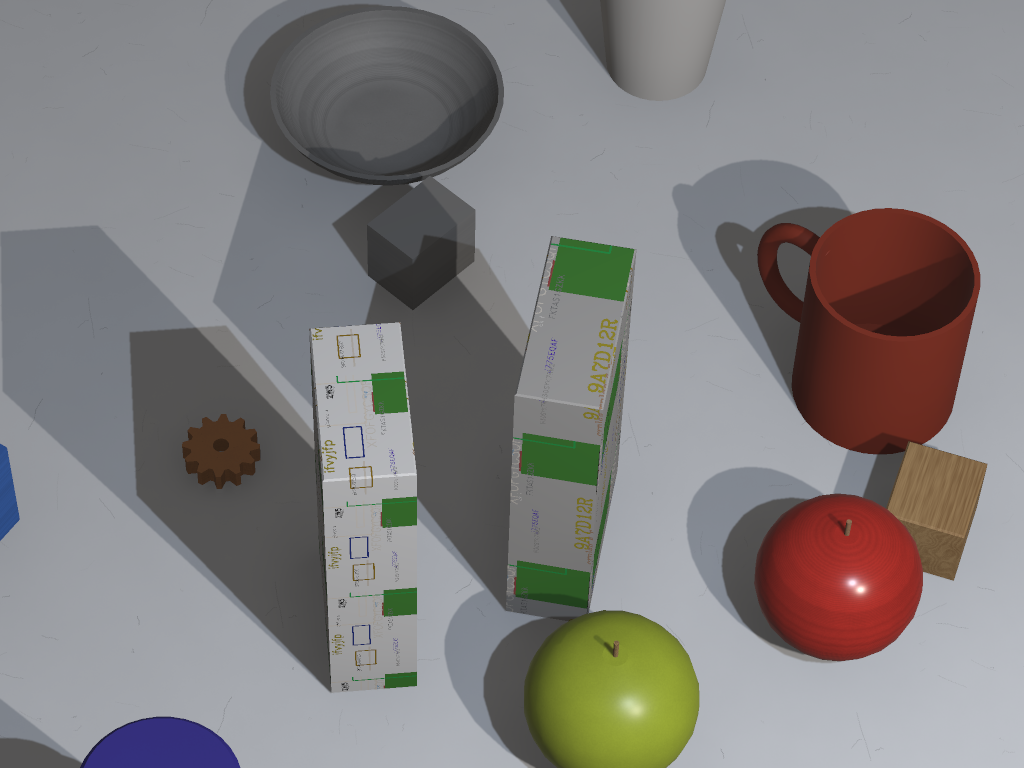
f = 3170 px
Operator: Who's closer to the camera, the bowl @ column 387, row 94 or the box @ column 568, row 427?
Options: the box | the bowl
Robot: the box
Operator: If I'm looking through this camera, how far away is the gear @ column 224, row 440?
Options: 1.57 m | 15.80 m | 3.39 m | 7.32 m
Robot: 1.57 m
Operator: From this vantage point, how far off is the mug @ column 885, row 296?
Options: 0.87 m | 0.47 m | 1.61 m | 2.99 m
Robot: 1.61 m
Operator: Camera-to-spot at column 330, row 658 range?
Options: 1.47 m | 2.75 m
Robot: 1.47 m
